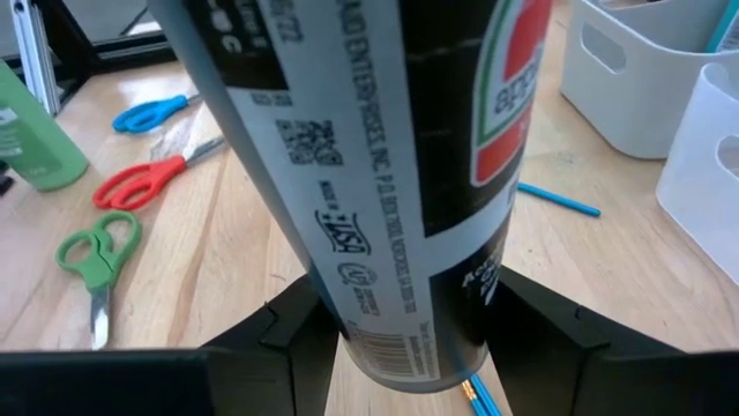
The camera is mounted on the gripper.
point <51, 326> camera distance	0.234 m
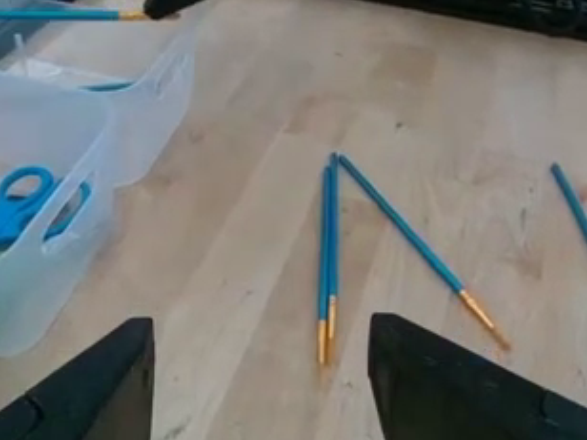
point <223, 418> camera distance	0.297 m
